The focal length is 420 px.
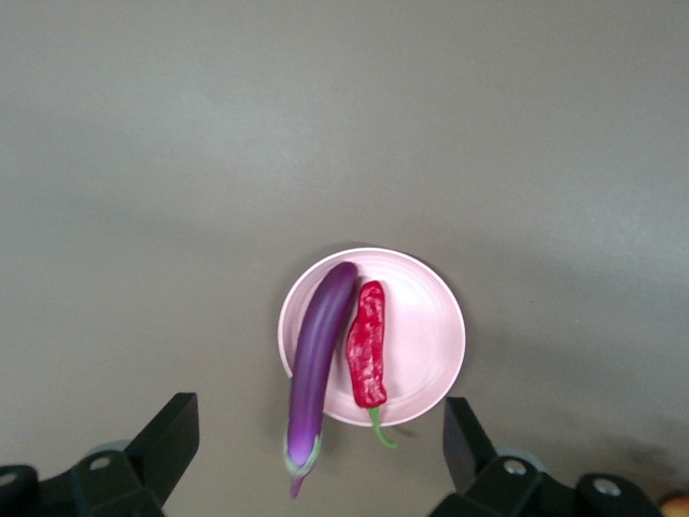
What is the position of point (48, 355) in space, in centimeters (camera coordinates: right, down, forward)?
(-38.1, 11.8, 52.7)

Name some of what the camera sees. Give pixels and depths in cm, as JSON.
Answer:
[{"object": "pale pink plate", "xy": [426, 324], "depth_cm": 45.6}, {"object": "red chili pepper", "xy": [366, 355], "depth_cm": 42.8}, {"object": "purple eggplant", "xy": [317, 355], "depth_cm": 41.7}]

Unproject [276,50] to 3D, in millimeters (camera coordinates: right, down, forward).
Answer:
(-75, -222, 433)

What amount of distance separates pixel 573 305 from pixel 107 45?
1.895 feet

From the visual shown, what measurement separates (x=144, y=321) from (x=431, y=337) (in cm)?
34.1

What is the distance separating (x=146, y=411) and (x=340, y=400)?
0.253m

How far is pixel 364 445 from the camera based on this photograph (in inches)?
19.54

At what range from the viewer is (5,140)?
0.485m

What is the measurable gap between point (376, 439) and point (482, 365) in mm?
154

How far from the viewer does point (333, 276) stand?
1.400 ft

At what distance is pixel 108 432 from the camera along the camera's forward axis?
536 mm

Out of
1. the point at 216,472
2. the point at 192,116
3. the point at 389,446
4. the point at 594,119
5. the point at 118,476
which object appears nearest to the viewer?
the point at 118,476

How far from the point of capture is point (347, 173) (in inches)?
17.55

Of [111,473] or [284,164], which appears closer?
[111,473]

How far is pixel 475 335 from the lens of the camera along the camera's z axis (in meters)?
0.459

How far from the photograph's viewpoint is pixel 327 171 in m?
0.448

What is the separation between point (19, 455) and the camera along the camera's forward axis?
0.558 meters
